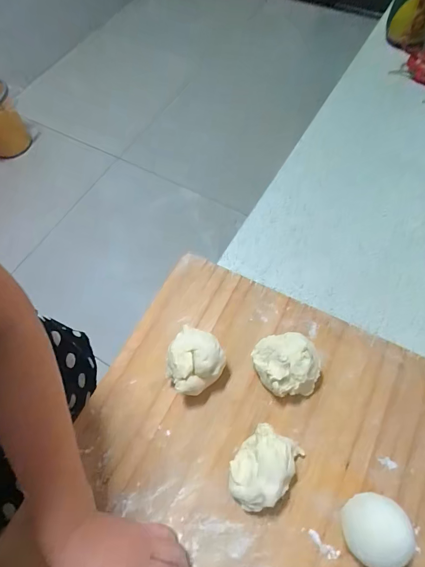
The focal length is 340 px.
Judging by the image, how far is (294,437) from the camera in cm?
38.4

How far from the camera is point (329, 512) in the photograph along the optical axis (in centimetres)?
35.3

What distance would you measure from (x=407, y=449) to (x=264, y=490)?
0.171 meters

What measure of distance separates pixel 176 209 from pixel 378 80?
1.073 m

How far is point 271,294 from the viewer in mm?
464

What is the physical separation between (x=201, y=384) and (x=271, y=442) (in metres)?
0.096

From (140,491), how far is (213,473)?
0.268 ft

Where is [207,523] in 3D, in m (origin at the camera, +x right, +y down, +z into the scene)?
(-0.005, 0.251, 0.355)

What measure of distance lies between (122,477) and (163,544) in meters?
0.086

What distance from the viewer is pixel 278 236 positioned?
50.7 cm

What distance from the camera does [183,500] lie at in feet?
1.200

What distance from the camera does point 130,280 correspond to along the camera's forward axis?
6.156ft

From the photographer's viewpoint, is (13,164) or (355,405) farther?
(13,164)

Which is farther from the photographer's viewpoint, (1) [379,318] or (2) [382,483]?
(1) [379,318]

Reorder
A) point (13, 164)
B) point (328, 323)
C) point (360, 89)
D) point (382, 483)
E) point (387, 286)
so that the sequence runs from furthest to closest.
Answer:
point (13, 164), point (360, 89), point (387, 286), point (328, 323), point (382, 483)

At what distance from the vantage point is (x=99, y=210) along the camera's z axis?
1807mm

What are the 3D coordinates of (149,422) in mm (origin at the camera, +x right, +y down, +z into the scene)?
(-75, 164, 402)

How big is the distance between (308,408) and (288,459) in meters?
0.073

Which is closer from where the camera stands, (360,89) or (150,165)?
(360,89)

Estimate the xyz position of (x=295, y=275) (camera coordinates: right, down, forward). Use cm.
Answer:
(12.1, -1.1, 49.6)

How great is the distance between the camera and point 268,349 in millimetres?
398

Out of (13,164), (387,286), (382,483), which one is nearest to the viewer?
(382,483)

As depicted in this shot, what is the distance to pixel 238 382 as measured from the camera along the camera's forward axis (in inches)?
16.37
